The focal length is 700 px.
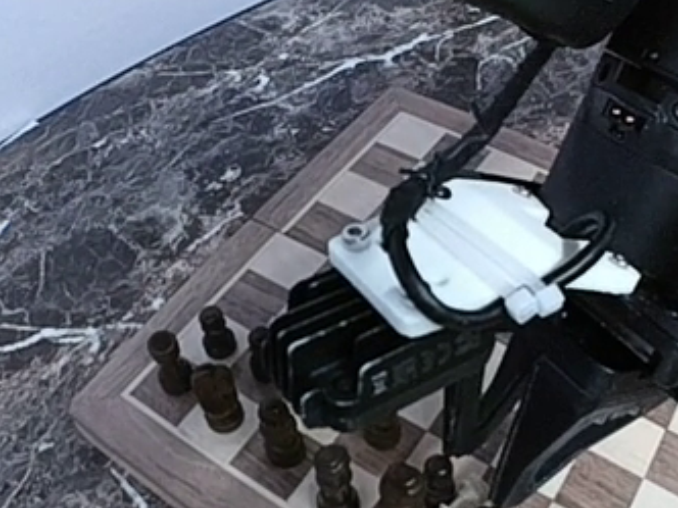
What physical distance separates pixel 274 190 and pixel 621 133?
0.277m

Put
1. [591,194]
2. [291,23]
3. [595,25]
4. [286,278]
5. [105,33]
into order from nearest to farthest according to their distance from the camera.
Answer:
[595,25] < [591,194] < [286,278] < [105,33] < [291,23]

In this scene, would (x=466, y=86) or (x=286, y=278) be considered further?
(x=466, y=86)

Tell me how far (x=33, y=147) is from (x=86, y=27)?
0.116 metres

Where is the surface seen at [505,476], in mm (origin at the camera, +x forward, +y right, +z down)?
(223, 56, 74)

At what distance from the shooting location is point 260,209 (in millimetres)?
385

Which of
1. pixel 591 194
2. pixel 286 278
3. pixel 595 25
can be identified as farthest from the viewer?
pixel 286 278

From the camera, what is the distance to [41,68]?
0.517m

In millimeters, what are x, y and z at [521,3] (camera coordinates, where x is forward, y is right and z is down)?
(161, 44, -62)

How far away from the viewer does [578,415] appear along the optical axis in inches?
7.42

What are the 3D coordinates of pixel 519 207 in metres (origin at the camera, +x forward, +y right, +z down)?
(0.198, 0.052, -0.014)

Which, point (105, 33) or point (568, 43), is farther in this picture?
point (105, 33)

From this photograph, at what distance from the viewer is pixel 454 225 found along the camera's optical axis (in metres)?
0.176

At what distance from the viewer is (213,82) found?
0.522 m

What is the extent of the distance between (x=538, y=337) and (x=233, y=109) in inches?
13.79

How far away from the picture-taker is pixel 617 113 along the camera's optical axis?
0.185 m

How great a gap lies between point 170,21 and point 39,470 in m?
0.414

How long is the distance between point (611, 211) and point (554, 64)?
1.245 feet

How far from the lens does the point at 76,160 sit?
0.470 m

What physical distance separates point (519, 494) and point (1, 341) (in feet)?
0.954

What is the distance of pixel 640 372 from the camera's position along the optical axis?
0.604 ft

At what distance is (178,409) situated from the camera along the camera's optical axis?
302mm

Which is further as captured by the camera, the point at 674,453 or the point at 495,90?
the point at 495,90
